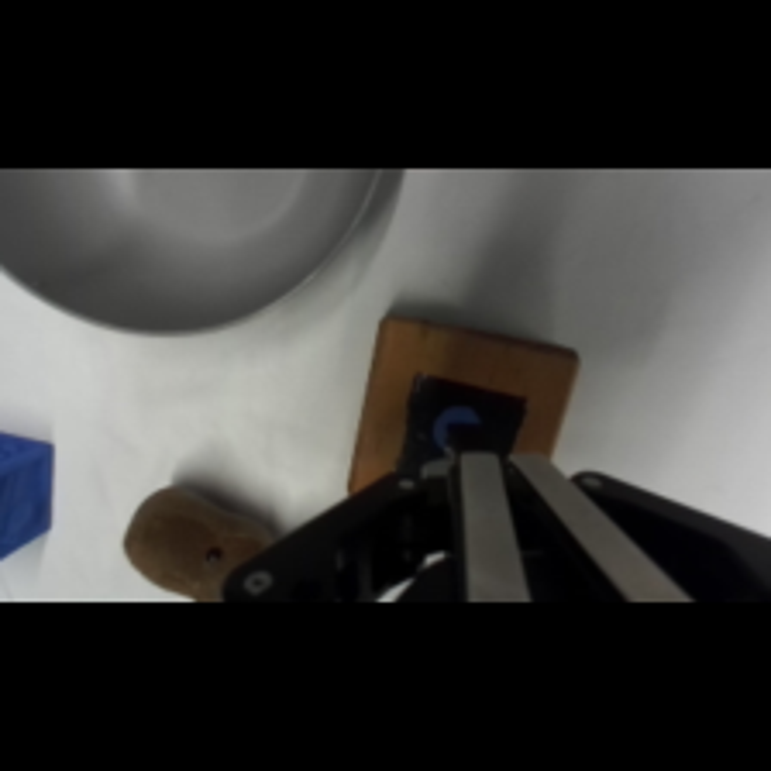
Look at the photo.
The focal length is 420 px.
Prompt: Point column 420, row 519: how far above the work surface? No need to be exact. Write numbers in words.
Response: Eleven centimetres

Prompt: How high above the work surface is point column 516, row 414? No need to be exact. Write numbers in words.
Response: Four centimetres

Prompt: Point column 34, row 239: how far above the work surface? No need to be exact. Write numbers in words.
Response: Four centimetres

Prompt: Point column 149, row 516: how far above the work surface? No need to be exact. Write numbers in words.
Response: Four centimetres

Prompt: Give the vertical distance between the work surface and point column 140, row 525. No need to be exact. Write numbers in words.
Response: Five centimetres

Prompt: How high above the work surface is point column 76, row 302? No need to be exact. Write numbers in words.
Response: Six centimetres

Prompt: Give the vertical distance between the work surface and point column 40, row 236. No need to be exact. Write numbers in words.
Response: Four centimetres

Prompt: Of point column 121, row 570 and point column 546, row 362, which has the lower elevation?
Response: Point column 121, row 570

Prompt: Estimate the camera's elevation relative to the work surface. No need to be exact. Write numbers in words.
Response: Twenty-two centimetres

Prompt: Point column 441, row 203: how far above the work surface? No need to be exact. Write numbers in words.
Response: Zero centimetres

